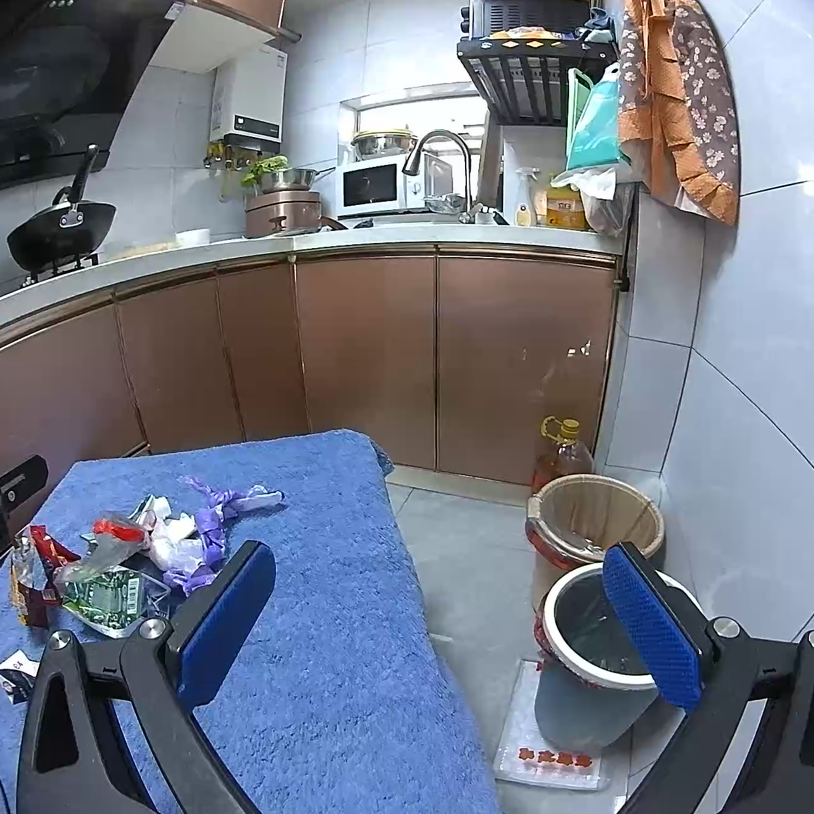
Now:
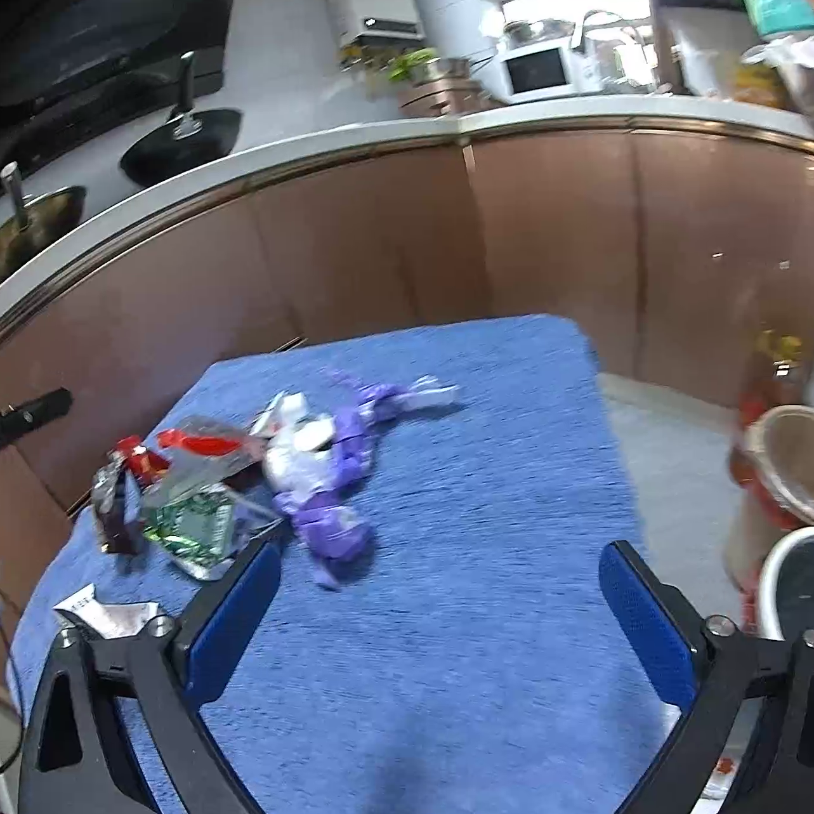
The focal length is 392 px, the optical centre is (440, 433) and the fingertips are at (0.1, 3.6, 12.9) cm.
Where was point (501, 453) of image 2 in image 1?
[314, 537]
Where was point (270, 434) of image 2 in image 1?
[150, 528]
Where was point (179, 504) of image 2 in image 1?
[91, 581]
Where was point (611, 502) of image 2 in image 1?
[390, 561]
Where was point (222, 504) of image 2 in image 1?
[131, 577]
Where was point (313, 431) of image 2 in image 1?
[179, 526]
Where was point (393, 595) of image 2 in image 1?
[258, 631]
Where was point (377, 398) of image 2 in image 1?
[224, 502]
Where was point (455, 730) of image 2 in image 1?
[315, 703]
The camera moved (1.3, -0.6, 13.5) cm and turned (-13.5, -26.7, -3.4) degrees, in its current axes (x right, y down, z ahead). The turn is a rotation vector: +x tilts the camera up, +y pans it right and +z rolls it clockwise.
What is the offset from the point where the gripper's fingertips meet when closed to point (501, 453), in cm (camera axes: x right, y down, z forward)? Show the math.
Same point in image 1: (314, 537)
Lens distortion: too large to triangulate
Depth ≈ 28.4 cm
Right of the camera = (x − centre x) × depth / focal length = (501 − 440) × 28.4 / 392 = 4.4 cm
Down from the camera = (y − centre y) × depth / focal length = (453 − 433) × 28.4 / 392 = 1.4 cm
From the fingertips = (right, down, depth) − fingertips = (4.4, 1.4, 28.4) − (0.1, 3.6, 12.9) = (4.3, -2.2, 15.5) cm
Between the fingers? no
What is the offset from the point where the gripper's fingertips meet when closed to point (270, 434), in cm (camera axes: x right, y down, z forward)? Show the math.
Same point in image 1: (150, 528)
Lens distortion: too large to triangulate
Depth ≈ 33.6 cm
Right of the camera ≈ -15.6 cm
Down from the camera ≈ 0.0 cm
From the fingertips = (right, down, depth) − fingertips = (-15.6, 0.0, 33.6) − (0.1, 3.6, 12.9) = (-15.7, -3.6, 20.7) cm
Between the fingers? no
